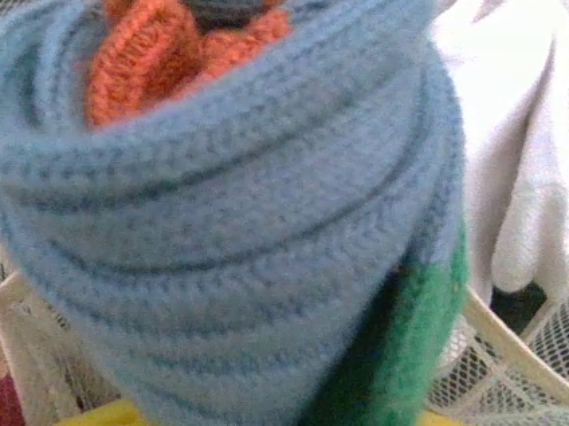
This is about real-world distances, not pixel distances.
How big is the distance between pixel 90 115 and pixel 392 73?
34 mm

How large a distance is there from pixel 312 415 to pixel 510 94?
0.076 m

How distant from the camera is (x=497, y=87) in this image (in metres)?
0.107

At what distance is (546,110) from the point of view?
0.110 metres

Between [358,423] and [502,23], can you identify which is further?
[502,23]

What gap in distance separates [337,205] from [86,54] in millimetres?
34

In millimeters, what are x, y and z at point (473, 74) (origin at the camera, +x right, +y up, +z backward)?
(37, 28, -108)

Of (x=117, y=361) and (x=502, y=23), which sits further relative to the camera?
(x=502, y=23)

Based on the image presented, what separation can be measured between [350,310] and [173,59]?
36 mm

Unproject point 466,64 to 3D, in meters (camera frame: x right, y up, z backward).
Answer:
(0.036, 0.030, -0.108)

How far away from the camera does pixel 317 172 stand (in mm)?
53

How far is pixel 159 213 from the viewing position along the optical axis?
49 millimetres

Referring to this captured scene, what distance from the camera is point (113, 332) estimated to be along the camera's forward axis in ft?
0.175

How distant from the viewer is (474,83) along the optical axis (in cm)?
10.7

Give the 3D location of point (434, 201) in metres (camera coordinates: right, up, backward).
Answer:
(0.017, 0.001, -0.060)

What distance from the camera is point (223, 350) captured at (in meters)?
0.056

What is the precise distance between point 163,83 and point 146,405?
0.127ft

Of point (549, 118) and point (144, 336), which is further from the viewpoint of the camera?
point (549, 118)

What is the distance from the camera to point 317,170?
2.07 inches

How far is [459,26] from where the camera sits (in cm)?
11.3
